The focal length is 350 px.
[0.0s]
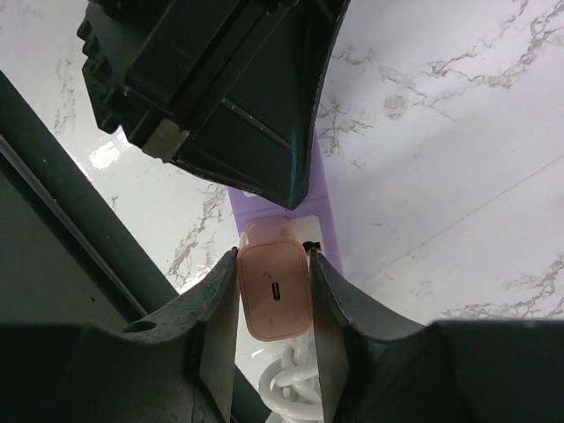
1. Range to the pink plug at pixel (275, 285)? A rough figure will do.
~13 cm
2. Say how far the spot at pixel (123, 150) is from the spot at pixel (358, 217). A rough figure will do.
~14 cm
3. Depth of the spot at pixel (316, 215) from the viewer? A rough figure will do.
~17 cm
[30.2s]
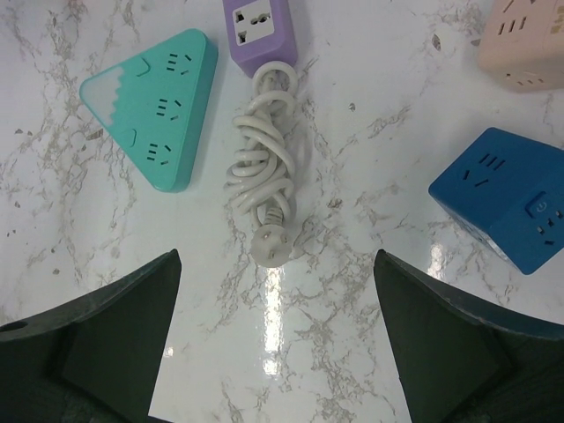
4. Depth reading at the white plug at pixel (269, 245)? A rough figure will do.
~27 cm
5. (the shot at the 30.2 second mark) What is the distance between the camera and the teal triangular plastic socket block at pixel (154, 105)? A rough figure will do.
~31 cm
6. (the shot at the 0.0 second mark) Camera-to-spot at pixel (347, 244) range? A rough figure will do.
~21 cm
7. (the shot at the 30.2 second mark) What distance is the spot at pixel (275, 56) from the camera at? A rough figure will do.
~28 cm
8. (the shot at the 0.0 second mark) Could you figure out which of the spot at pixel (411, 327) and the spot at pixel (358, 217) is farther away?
the spot at pixel (358, 217)
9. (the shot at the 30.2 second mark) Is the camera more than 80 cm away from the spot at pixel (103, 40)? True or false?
false
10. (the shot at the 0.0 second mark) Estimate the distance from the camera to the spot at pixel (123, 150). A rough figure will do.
~19 cm
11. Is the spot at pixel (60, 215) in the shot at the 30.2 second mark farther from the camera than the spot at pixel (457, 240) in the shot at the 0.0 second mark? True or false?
true
